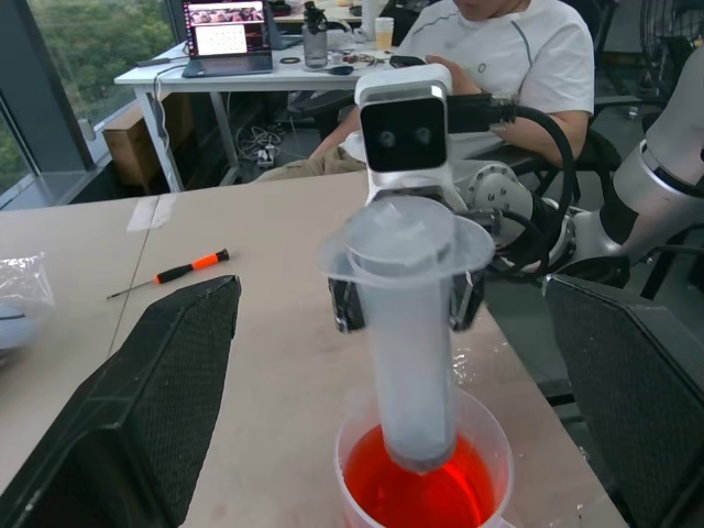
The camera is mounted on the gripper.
### How long would a straight line from pixel (625,452) to pixel (30,318) be? Report lengths in millimeters. Leave out the unit.
476

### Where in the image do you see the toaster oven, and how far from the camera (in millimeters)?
No toaster oven visible

### Now determine: pixel (618,294) or the syringe, which is farther from the camera?
syringe

### Depth of pixel (644,392) from the viewer? Report lengths in millimeters. Leave out the unit.
68

### How much extra depth does pixel (132,145) have over the seated person at pixel (495,55)? Report lengths in millimeters. Leave out the unit.
461

